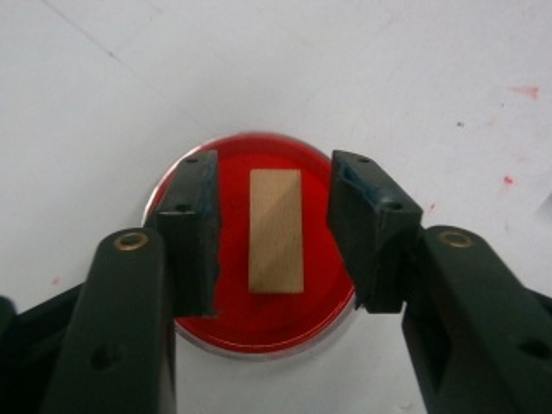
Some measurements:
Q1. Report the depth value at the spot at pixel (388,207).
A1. 8.1 cm

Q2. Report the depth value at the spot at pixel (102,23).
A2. 16.4 cm

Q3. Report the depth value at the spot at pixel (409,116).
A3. 16.0 cm

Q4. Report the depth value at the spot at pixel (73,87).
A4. 15.5 cm

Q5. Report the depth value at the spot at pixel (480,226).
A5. 15.0 cm

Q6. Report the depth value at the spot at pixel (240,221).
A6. 13.2 cm

